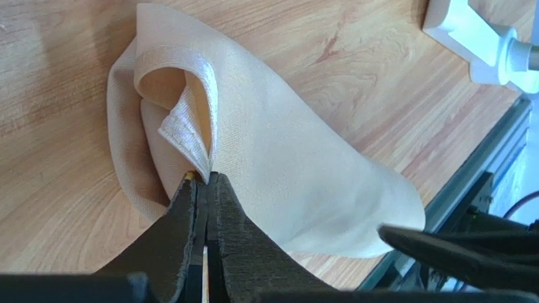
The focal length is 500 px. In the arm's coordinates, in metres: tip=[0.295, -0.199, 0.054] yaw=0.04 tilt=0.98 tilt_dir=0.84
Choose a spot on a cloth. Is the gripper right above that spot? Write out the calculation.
Cloth: at (207, 114)
Where the gripper would land: (139, 161)
Offset right in the image ≈ 0.000 m
Offset up in the image ≈ 0.021 m
Image right, in the arm's axes = (cos(yaw), sin(yaw)) = (cos(0.04), sin(0.04)) = (0.999, 0.040)
Image up, in the arm's axes = (-sin(yaw), cos(yaw)) = (-0.040, 0.999)
Move = offset right × image right + offset up × image up = 0.000 × (0.999, 0.040) + 0.021 × (-0.040, 0.999) = (-0.001, 0.021) m
Target = tip + move = (0.295, -0.199) + (-0.001, 0.021) = (0.294, -0.178) m
Distance to move = √((-0.001)² + 0.021²) = 0.021 m
Lined up (within 0.02 m)? 0.021 ≥ 0.02, so no
